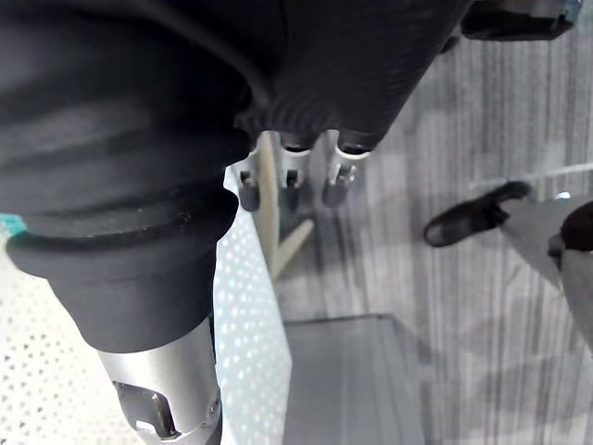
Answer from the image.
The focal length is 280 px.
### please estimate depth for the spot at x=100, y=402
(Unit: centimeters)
29.4

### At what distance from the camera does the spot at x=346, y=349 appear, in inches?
22.5

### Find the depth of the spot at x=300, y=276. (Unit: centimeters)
71.8

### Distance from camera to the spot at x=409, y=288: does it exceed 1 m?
no

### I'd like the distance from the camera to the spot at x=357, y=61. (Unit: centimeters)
6.8

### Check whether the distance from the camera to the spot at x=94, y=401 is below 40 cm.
yes

